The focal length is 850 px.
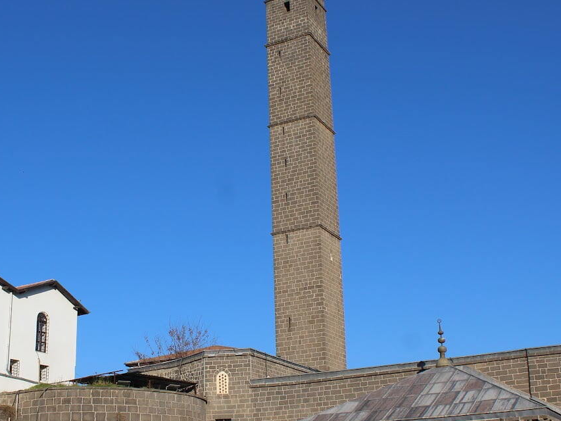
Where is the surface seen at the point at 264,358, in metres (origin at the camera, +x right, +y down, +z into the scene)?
(-0.65, 6.02, 34.47)

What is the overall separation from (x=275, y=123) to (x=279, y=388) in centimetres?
1526

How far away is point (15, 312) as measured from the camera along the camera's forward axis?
35.3 m

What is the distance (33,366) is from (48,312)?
2668 mm

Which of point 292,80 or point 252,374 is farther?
point 292,80

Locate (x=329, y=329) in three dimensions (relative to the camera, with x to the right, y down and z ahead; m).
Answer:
(2.26, 5.50, 39.40)

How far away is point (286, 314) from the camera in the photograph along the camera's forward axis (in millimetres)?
40044

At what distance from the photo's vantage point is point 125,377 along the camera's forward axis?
3288 cm

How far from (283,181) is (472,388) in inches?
731

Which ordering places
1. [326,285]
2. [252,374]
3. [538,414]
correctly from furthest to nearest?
[326,285]
[252,374]
[538,414]

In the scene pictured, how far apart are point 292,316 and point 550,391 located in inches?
542

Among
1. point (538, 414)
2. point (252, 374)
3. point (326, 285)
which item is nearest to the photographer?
point (538, 414)

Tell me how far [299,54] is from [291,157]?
18.0 ft

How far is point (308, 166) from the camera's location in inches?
1634

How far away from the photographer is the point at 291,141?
42.5 m

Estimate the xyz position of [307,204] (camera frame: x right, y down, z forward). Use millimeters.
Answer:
(1267, -260, 40994)

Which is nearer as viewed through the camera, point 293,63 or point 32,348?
point 32,348

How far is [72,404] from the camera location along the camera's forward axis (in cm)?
2956

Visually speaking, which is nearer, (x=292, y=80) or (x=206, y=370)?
(x=206, y=370)

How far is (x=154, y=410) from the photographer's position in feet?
99.9

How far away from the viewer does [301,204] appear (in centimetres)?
4119

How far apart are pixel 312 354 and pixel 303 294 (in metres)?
2.86

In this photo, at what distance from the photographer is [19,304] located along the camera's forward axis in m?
35.6
